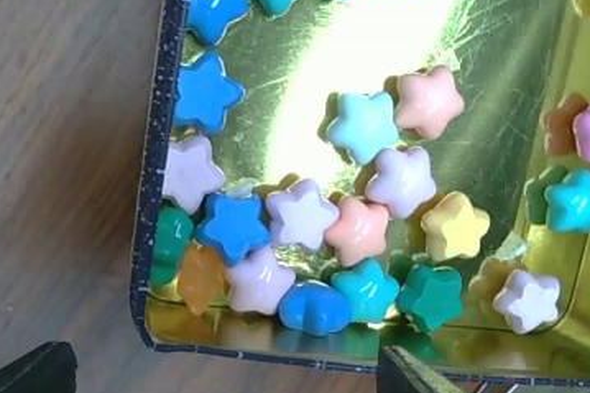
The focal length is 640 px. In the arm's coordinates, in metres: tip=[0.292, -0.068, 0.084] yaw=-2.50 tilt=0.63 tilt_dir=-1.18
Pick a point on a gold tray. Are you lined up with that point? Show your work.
Gold tray: at (500, 20)
Going straight down, the gripper lands at: (199, 288)
Error right in the image: about 0.103 m
Error up in the image: about 0.085 m
Image right, in the arm's axes = (cos(yaw), sin(yaw)) = (cos(-2.50), sin(-2.50)) = (-0.801, -0.598)
Image up, in the arm's axes = (-sin(yaw), cos(yaw)) = (0.598, -0.801)
Move = error right * image right + error up * image up = 0.103 * (-0.801, -0.598) + 0.085 * (0.598, -0.801) = (-0.032, -0.130) m
New position = tip + move = (0.292, -0.068) + (-0.032, -0.130) = (0.260, -0.198) m
Distance to move = sqrt((-0.032)^2 + (-0.130)^2) = 0.134 m
Lined up (within 0.02 m)? 0.134 >= 0.02, so no
